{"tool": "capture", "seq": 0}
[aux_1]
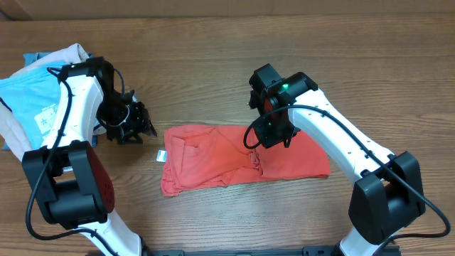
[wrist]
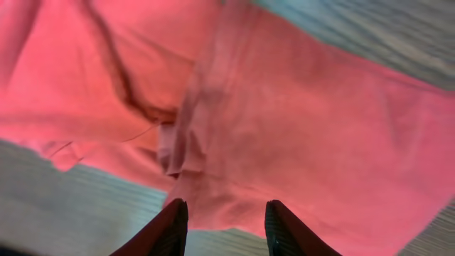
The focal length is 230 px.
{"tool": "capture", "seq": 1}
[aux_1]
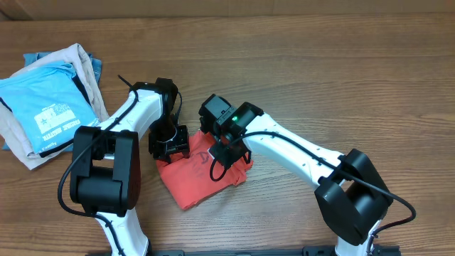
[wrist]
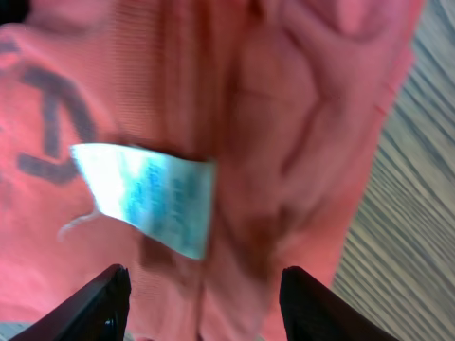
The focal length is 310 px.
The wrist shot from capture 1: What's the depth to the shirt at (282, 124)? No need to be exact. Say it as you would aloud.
Thirteen centimetres

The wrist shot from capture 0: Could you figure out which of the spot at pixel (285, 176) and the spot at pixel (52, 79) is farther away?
The spot at pixel (285, 176)

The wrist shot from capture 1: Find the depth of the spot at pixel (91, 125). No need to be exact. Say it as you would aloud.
Thirteen centimetres

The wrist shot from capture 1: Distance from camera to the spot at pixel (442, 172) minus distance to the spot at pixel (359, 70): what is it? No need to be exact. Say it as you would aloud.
Two centimetres

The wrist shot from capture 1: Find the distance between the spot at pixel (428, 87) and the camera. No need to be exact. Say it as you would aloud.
Thirteen centimetres

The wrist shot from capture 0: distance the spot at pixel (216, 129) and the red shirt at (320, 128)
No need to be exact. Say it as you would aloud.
Eight centimetres

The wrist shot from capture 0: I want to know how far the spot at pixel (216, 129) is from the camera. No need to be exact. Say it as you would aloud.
Eighteen centimetres

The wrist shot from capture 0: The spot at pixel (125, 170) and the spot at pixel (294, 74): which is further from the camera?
The spot at pixel (125, 170)

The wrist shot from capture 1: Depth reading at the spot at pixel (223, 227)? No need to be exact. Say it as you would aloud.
Fourteen centimetres

